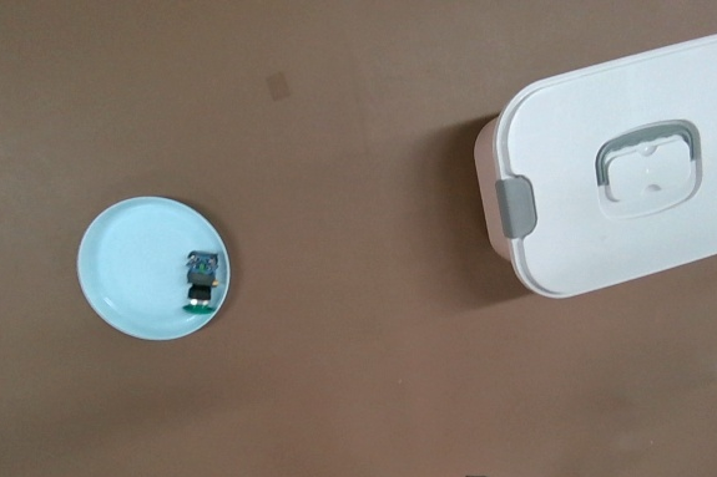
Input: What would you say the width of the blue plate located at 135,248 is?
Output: 18.7 cm
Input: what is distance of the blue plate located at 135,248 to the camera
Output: 61.8 cm
